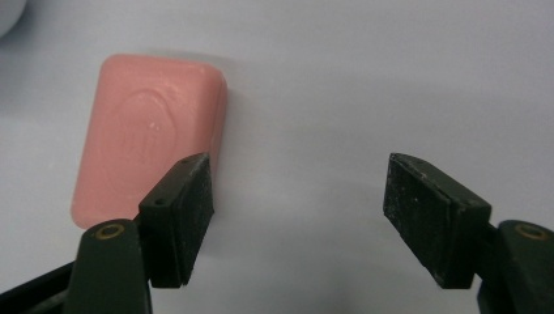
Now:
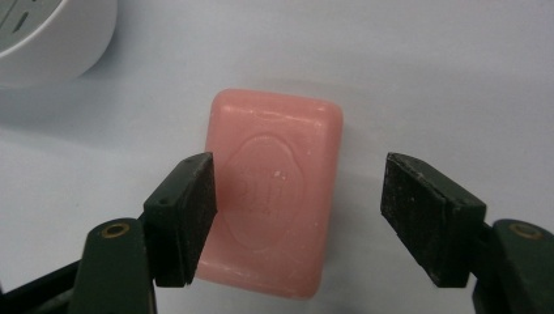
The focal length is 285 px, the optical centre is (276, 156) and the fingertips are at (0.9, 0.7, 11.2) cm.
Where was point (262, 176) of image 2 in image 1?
[139, 128]
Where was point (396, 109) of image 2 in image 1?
[283, 79]
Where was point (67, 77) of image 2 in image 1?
out of view
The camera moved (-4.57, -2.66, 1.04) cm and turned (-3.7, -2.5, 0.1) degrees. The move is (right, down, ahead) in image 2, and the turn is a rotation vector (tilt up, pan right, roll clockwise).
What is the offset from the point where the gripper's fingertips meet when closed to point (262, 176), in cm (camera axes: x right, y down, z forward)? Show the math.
Match in image 1: (139, 128)
Lens distortion: small
With the camera's turn undone = (139, 128) rotated by (3.7, 2.5, -0.1) degrees = (153, 110)
Shift in x = 153 − 262 = -109 px
Pixels from centre = 153 − 276 = -123 px
Depth = (focal length × move right − pixels from centre × move ahead) / shift = (285 × (-4.57) − (-123) × 1.04) / (-109) = (-1302.45 − (-127.92)) / (-109) = -1174.53 / (-109) = 10.8 cm
Right of the camera = (x − centre x) × depth / focal length = (262 − 276) × 10.8 / 285 = -0.5 cm
Down from the camera = (y − centre y) × depth / focal length = (176 − 156) × 10.8 / 285 = 0.8 cm
Offset = (right, down, depth) − fingertips = (-0.5, 0.8, 10.8) − (0.9, 0.7, 11.2) = (-1.4, 0.1, -0.4) cm
Between the fingers? yes
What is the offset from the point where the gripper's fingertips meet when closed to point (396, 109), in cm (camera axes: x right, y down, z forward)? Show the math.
Match in image 1: (283, 79)
Lens distortion: small
With the camera's turn undone = (283, 79) rotated by (3.7, 2.5, -0.1) degrees = (296, 59)
Shift in x = 296 − 396 = -100 px
Pixels from centre = 296 − 276 = 20 px
Depth = (focal length × move right − pixels from centre × move ahead) / shift = (285 × (-4.57) − 20 × 1.04) / (-100) = (-1302.45 − 20.8) / (-100) = -1323.25 / (-100) = 13.2 cm
Right of the camera = (x − centre x) × depth / focal length = (396 − 276) × 13.2 / 285 = 5.6 cm
Down from the camera = (y − centre y) × depth / focal length = (109 − 156) × 13.2 / 285 = -2.2 cm
Offset = (right, down, depth) − fingertips = (5.6, -2.2, 13.2) − (0.9, 0.7, 11.2) = (4.7, -2.9, 2.0) cm
Between the fingers? no
